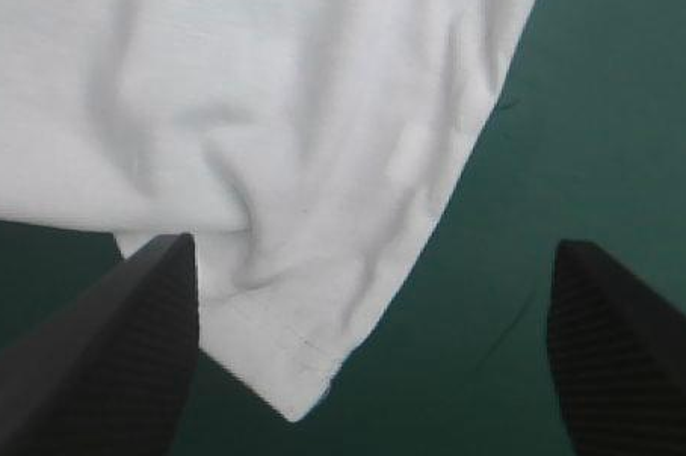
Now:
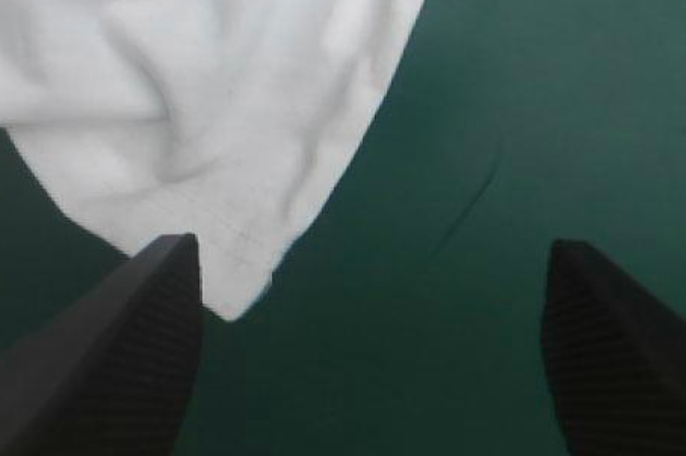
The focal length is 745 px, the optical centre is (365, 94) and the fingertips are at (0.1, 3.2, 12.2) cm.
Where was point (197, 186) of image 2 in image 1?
[270, 294]
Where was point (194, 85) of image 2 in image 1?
[275, 203]
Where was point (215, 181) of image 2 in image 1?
[286, 291]
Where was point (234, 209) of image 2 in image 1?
[301, 317]
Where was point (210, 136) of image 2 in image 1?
[285, 249]
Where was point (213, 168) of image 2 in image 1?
[285, 278]
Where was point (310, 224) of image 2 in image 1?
[367, 335]
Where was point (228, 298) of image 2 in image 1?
[292, 400]
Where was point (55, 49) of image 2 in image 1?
[163, 166]
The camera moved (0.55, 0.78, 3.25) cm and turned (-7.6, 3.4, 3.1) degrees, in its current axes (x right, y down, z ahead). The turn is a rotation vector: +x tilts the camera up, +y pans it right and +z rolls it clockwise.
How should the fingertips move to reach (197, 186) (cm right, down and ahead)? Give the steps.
Same point in image 1: (270, 294)
Lens distortion: small
Without the rotation = (270, 294) rotated by (7.6, -3.4, -3.1) degrees = (236, 198)
Shift in x = 236 - 197 = 39 px
Pixels from centre = 236 - 365 = -129 px
Depth = (focal length * move right - pixels from centre * move ahead) / shift = (745 * 0.55 - (-129) * 3.25) / 39 = (409.75 - (-419.25)) / 39 = 829 / 39 = 21.3 cm
Right of the camera = (x - centre x) * depth / focal length = (197 - 365) * 21.3 / 745 = -4.8 cm
Down from the camera = (y - centre y) * depth / focal length = (186 - 94) * 21.3 / 745 = 2.6 cm
From the fingertips = (right, down, depth) - fingertips = (-4.8, 2.6, 21.3) - (0.1, 3.2, 12.2) = (-4.9, -0.6, 9.1) cm
Between the fingers? no
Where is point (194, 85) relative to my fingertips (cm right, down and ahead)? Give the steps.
Same point in image 1: (275, 203)
Lens distortion: small
Without the rotation = (275, 203) rotated by (7.6, -3.4, -3.1) degrees = (234, 110)
Shift in x = 234 - 194 = 40 px
Pixels from centre = 234 - 365 = -131 px
Depth = (focal length * move right - pixels from centre * move ahead) / shift = (745 * 0.55 - (-131) * 3.25) / 40 = (409.75 - (-425.75)) / 40 = 835.5 / 40 = 20.9 cm
Right of the camera = (x - centre x) * depth / focal length = (194 - 365) * 20.9 / 745 = -4.8 cm
Down from the camera = (y - centre y) * depth / focal length = (85 - 94) * 20.9 / 745 = -0.3 cm
From the fingertips = (right, down, depth) - fingertips = (-4.8, -0.3, 20.9) - (0.1, 3.2, 12.2) = (-4.9, -3.5, 8.7) cm
Between the fingers? no
